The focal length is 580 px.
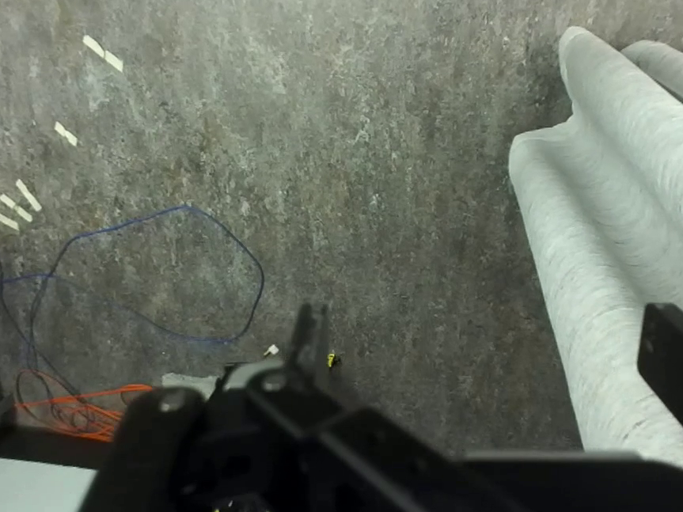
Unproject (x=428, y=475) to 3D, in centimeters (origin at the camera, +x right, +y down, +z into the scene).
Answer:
(1.3, 3.2, 8.4)

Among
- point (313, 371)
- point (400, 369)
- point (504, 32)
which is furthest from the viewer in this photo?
point (400, 369)

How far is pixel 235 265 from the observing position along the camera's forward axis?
171.7 cm

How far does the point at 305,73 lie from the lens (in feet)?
4.72

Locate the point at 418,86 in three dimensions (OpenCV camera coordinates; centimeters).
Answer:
(18.5, -40.8, 138.5)

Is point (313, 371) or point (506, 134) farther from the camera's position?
point (506, 134)

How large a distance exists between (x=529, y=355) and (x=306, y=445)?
158.3cm

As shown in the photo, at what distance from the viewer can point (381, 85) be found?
140.5 cm

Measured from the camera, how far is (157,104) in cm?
157.4

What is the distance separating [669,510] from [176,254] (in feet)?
5.76

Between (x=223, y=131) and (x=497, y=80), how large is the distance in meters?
0.72

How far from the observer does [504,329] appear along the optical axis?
156.3 cm

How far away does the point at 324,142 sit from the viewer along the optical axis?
150.2cm

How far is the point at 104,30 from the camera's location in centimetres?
152.6

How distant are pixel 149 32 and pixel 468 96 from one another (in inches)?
32.39

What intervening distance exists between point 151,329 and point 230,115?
77.0 cm

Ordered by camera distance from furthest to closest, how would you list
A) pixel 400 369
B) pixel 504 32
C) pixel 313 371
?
pixel 400 369
pixel 504 32
pixel 313 371

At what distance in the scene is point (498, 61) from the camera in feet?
4.32

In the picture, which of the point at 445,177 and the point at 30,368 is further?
the point at 30,368

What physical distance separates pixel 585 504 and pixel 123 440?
0.07 meters

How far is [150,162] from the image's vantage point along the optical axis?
1.65 meters

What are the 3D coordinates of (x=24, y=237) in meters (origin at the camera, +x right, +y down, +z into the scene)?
(-0.987, -0.058, 1.869)
